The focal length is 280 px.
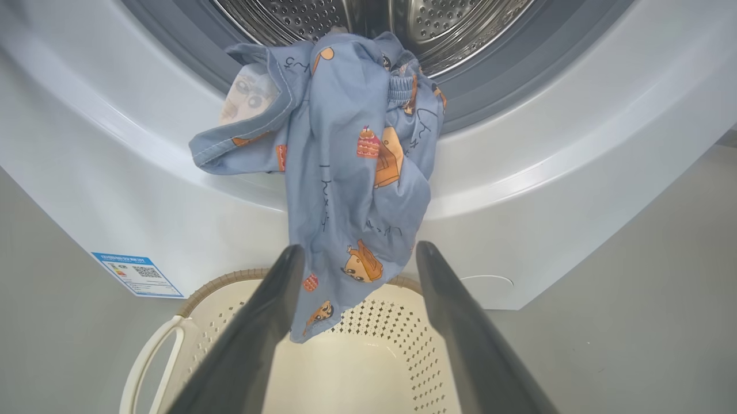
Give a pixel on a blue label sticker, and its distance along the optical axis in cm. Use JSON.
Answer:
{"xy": [138, 275], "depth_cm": 33.0}

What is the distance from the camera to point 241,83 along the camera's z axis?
18.0cm

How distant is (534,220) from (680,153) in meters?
0.120

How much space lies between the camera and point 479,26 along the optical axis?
0.442 meters

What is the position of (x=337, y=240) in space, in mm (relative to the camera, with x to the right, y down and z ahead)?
(-22, 30, 207)

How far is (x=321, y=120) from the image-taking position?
0.559 ft

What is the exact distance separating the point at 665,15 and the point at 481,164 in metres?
0.143

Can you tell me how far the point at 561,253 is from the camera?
0.314 metres

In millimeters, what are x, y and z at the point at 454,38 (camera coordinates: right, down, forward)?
(145, -270, 464)

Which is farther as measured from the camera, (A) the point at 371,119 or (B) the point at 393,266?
(B) the point at 393,266

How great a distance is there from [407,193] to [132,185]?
0.723 feet

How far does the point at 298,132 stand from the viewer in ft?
0.583

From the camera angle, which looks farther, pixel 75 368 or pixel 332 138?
pixel 75 368

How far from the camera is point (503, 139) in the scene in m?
0.221

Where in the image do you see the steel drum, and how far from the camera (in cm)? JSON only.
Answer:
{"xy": [369, 18], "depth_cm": 44.1}

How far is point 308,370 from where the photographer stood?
0.366 metres

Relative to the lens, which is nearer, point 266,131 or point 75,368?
point 266,131

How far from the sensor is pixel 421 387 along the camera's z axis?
0.329 m

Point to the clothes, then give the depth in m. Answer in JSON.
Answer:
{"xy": [351, 166], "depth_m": 0.189}

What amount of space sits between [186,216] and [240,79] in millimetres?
144

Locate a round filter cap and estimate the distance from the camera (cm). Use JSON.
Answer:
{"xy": [489, 282], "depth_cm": 36.2}
